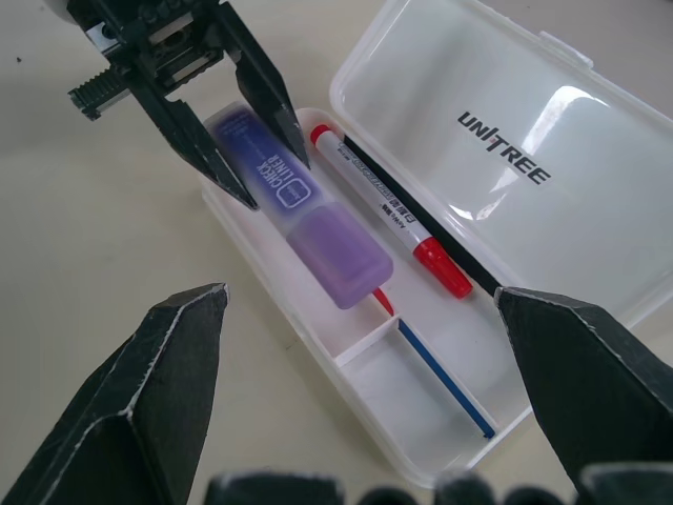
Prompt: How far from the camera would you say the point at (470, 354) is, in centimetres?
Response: 18.7 cm

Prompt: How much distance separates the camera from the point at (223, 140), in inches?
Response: 7.1 in

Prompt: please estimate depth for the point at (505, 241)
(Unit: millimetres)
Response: 197 mm

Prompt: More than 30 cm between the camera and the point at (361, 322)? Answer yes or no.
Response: No

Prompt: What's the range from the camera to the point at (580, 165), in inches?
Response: 7.0 in

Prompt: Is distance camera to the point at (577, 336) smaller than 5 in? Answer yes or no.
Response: Yes

